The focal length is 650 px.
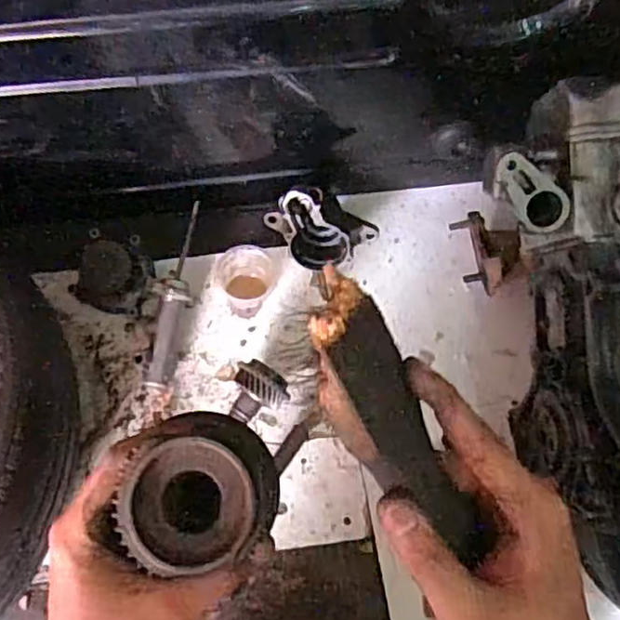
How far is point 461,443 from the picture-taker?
0.287 metres

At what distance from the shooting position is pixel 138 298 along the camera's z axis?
792 millimetres

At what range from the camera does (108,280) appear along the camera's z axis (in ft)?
2.572

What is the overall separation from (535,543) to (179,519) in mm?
160

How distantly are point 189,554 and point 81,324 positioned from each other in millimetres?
543

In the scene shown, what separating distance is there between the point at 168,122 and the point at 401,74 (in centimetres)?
28.2

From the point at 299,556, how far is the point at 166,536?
16.28 inches

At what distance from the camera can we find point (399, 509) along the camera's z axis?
28.3 centimetres

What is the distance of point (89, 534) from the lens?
31.5 centimetres

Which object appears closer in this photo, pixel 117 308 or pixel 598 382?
pixel 598 382

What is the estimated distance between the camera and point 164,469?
1.055 feet

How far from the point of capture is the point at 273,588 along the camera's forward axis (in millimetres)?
687

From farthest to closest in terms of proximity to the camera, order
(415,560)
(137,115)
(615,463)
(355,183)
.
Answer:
(355,183) > (137,115) > (615,463) > (415,560)

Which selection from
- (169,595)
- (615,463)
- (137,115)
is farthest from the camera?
(137,115)

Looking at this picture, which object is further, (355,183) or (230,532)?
(355,183)

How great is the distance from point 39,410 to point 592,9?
65.6cm

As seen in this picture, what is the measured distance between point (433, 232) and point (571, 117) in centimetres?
30.9

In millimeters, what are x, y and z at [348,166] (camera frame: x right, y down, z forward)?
(49, -186, 837)

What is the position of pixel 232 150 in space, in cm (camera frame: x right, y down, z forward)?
(-9.9, -20.4, 81.5)

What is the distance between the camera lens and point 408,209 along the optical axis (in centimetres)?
88.3

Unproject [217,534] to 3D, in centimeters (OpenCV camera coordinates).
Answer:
(-4.4, 10.6, 31.5)

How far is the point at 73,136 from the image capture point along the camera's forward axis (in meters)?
0.705
